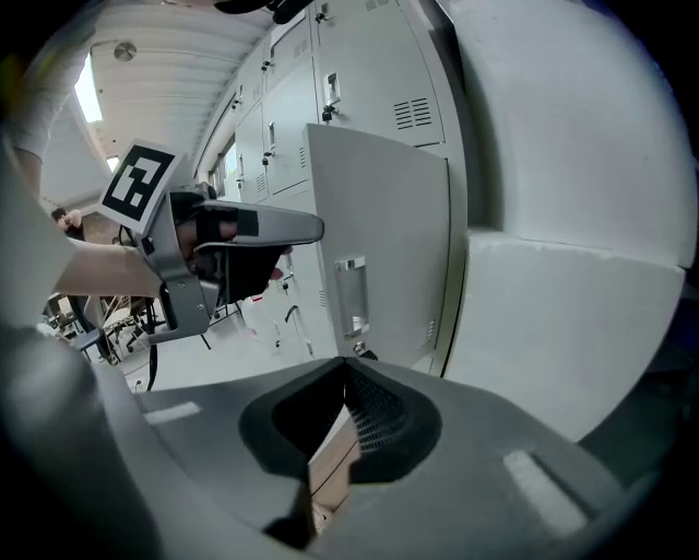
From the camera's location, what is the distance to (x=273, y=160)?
0.471 meters

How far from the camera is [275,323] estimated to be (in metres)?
0.868

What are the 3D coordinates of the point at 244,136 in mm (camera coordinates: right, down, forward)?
(-465, -633, 532)

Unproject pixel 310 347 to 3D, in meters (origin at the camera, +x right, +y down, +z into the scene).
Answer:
(-0.170, 0.327, 0.721)

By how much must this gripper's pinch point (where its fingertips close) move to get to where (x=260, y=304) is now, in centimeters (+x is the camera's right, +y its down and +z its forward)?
(-51.7, 11.5, 81.3)

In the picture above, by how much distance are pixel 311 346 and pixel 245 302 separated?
0.565 m

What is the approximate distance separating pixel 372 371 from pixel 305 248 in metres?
0.481

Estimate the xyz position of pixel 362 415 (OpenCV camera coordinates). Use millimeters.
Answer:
(9, 83, 81)

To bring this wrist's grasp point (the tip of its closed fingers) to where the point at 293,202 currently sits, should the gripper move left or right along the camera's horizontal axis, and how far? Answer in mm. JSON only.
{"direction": "left", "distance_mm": 165}

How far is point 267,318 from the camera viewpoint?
3.025 ft

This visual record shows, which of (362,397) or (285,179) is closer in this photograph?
(362,397)

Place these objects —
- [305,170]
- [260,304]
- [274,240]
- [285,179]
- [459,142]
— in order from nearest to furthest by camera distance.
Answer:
[274,240] → [459,142] → [305,170] → [285,179] → [260,304]

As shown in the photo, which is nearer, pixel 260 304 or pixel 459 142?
pixel 459 142

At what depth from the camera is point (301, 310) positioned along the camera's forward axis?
2.129ft

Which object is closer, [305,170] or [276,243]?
[276,243]

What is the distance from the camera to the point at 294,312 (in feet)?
2.269

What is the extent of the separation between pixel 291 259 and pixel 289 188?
245mm

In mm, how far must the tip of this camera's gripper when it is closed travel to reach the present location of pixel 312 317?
541

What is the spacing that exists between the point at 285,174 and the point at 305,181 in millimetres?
100

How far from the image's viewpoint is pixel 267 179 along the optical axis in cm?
52.4

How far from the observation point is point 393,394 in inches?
2.41

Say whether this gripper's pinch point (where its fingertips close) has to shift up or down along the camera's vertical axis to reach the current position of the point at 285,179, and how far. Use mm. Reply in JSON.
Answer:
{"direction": "up", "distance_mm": 365}

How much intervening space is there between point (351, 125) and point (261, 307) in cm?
97.6

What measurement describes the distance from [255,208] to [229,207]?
1.8 cm

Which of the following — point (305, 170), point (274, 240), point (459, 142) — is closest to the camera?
point (274, 240)

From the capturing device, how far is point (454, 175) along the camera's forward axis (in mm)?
237

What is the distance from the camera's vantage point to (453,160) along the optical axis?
0.223 metres
